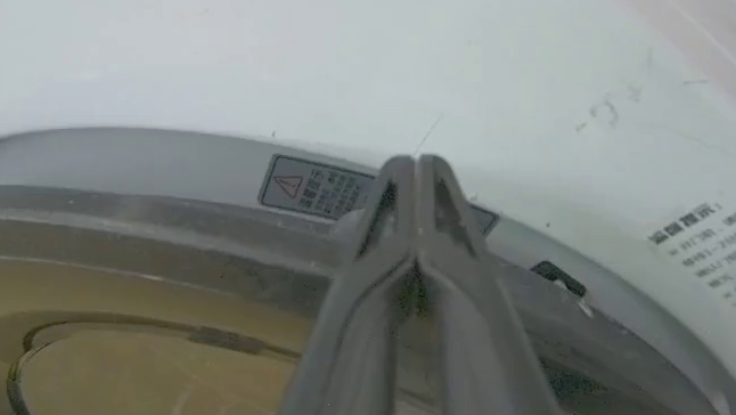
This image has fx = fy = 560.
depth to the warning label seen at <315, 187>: 16.7 centimetres
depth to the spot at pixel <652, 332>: 17.8 centimetres
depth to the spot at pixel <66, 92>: 17.3 centimetres
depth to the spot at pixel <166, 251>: 13.5 centimetres
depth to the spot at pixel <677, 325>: 18.7 centimetres
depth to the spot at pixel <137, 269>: 14.1 centimetres
